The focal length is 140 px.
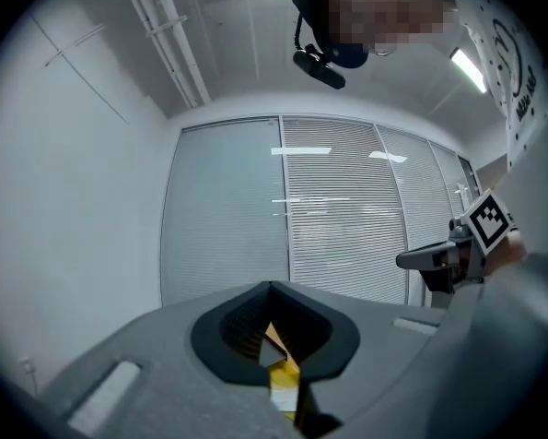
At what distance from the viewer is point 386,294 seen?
3.118ft

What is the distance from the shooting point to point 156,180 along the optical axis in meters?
1.090

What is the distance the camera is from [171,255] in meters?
0.997

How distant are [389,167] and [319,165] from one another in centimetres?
82.4

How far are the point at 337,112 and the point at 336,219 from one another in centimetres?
126.0

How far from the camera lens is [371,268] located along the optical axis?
0.994 metres

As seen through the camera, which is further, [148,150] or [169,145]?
[169,145]

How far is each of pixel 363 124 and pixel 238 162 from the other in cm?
150.8

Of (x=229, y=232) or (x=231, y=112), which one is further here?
(x=231, y=112)

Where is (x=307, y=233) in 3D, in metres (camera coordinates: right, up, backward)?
(0.252, -0.109, -1.040)

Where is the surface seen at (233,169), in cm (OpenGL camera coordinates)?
(-35.2, 43.7, -113.7)

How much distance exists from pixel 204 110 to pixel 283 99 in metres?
0.946

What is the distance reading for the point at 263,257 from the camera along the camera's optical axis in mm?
1007

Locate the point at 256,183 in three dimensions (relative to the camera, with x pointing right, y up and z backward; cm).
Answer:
(-14.3, 29.2, -111.3)

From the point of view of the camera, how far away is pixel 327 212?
1074 millimetres

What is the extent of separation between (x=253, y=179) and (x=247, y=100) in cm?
106.5

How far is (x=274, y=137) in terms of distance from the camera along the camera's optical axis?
1205mm

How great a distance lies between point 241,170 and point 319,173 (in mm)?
668

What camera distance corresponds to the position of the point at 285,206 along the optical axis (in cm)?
107.6

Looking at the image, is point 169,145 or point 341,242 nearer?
point 341,242

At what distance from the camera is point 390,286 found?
0.963 m
